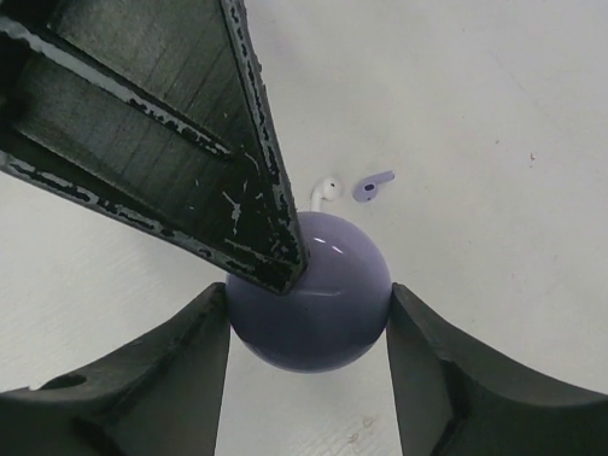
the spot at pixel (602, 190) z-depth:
33.3cm.
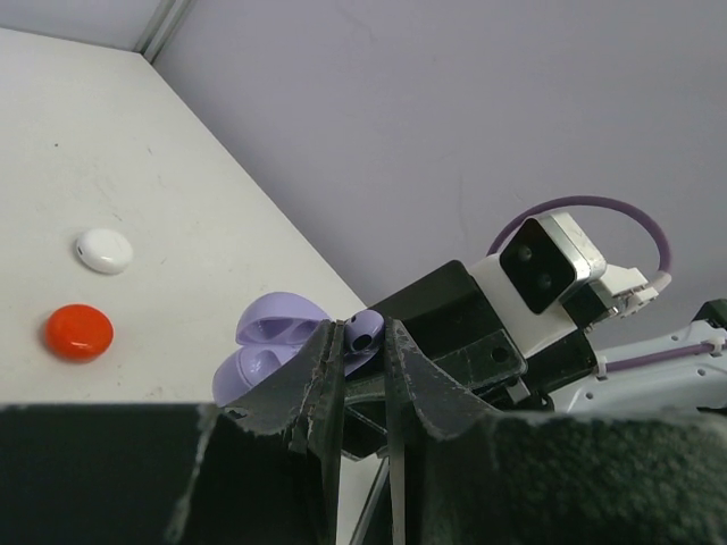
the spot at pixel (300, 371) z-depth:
9.7cm.
